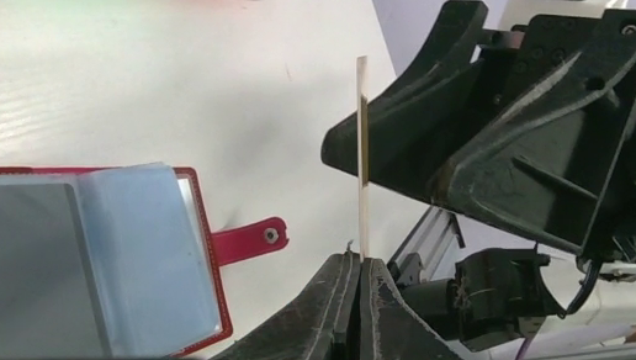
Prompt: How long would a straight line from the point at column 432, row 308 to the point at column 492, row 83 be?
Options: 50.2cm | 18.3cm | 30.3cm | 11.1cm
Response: 30.3cm

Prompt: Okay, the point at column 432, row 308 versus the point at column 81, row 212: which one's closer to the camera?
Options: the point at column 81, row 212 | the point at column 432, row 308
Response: the point at column 81, row 212

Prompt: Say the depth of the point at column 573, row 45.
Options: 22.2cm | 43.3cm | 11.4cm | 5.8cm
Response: 22.2cm

